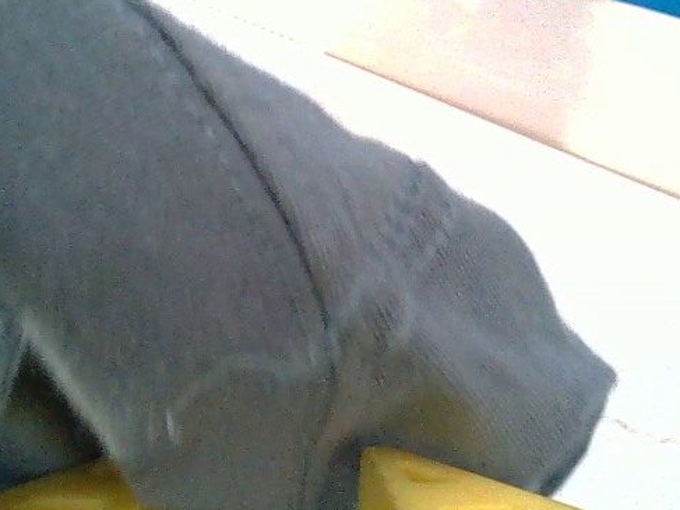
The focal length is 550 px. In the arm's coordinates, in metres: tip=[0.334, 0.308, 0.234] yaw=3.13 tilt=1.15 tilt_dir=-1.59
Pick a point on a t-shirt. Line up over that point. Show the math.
T-shirt: pixel (180, 218)
Spot straight below the gripper: (267, 471)
Offset right in the picture: about -0.011 m
Offset up in the picture: about 0.010 m
Picture right, in the arm's axes = (cos(yaw), sin(yaw)) = (cos(3.13), sin(3.13)) = (-1.000, 0.012)
Picture up, in the arm's axes = (-sin(yaw), cos(yaw)) = (-0.012, -1.000)
Move = offset right * picture right + offset up * picture up = -0.011 * (-1.000, 0.012) + 0.010 * (-0.012, -1.000) = (0.011, -0.010) m
New position = tip + move = (0.334, 0.308) + (0.011, -0.010) = (0.345, 0.298) m
Distance to move = sqrt(0.011^2 + (-0.010)^2) = 0.015 m
Lined up to begin with (within 0.02 m)? 0.015 < 0.02, so yes
